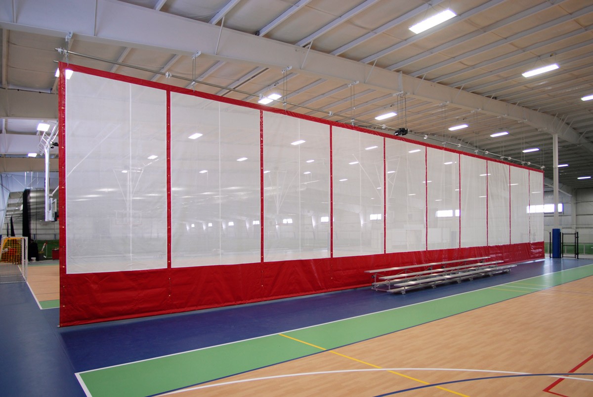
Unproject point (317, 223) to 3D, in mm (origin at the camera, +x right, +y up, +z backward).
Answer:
(541, -664, -10062)

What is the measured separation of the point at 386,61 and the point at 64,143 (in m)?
8.32

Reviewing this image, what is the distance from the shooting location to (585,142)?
19734 millimetres

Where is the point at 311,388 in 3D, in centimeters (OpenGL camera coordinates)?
(15, -197, -394)

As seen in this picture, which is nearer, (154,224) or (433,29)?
(154,224)

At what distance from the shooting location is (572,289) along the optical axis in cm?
1019

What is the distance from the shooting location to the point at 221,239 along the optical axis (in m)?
8.32

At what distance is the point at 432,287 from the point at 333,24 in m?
7.57

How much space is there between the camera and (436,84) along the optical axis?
40.7 feet

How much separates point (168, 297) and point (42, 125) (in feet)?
33.0

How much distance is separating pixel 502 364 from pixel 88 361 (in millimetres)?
5126

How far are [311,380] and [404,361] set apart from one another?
4.31 feet

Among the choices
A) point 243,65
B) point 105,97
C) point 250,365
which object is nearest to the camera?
point 250,365

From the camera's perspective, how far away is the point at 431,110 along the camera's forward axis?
15.0 meters

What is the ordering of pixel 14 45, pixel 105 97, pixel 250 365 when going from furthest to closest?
pixel 14 45, pixel 105 97, pixel 250 365

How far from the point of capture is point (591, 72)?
38.8 feet

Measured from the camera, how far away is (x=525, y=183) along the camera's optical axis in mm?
18766

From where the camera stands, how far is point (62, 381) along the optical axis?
419cm

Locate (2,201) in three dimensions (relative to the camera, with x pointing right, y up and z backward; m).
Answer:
(-18.89, -0.22, -24.55)

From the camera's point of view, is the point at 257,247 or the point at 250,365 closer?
the point at 250,365

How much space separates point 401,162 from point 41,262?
1922 cm

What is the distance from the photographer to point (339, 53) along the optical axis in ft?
32.8

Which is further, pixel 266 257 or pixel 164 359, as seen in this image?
pixel 266 257
